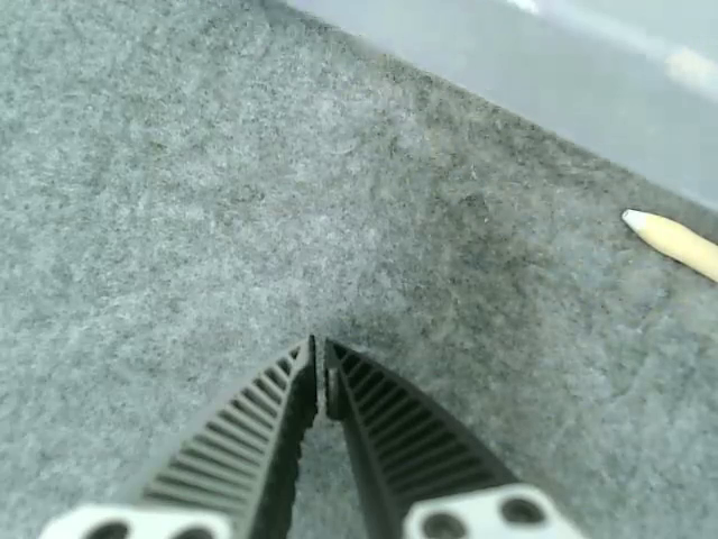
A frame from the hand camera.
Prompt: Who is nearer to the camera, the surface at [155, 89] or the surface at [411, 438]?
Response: The surface at [411, 438] sits closer.

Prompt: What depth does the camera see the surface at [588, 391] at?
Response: Close to 0.16 m.

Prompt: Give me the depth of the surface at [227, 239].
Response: I'd estimate 0.16 m.

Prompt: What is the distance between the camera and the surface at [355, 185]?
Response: It's about 0.17 m away.

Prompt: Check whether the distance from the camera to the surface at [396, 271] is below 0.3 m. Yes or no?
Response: yes

